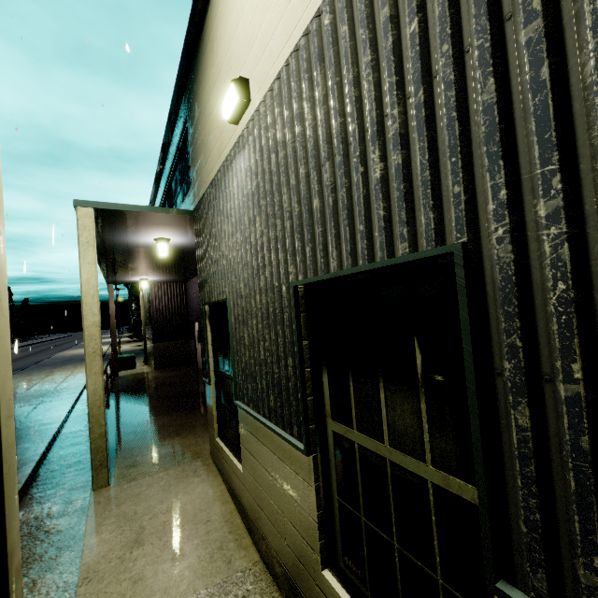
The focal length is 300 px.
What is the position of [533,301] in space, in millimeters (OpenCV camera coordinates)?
(906, 9, 1153)

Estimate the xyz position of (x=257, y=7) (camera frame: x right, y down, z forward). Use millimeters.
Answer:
(-429, -3016, 3088)

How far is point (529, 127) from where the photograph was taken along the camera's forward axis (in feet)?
3.73

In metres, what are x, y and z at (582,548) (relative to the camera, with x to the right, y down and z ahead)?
(1.01, 0.89, 1.07)

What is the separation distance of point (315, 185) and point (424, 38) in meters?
1.08

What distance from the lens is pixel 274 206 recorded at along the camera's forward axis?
3.00 meters

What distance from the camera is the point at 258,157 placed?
129 inches

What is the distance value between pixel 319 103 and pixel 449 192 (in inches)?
55.7

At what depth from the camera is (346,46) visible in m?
1.98

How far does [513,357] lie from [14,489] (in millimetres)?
2254

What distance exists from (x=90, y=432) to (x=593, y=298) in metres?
6.53

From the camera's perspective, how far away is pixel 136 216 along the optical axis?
5.94 m

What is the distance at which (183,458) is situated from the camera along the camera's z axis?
5.99 metres

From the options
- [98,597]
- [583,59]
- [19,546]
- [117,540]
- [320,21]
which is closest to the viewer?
[583,59]

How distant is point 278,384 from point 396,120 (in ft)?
8.23

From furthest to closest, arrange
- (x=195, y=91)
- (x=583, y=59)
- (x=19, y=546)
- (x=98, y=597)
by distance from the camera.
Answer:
(x=195, y=91) > (x=98, y=597) > (x=19, y=546) > (x=583, y=59)

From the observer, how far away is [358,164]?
6.37ft

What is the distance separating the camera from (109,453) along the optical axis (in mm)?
6484

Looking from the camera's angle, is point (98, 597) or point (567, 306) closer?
point (567, 306)

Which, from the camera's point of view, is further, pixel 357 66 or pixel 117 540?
pixel 117 540

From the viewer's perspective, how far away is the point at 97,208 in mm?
5391

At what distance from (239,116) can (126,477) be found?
6.21 meters

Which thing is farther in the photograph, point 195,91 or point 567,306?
point 195,91
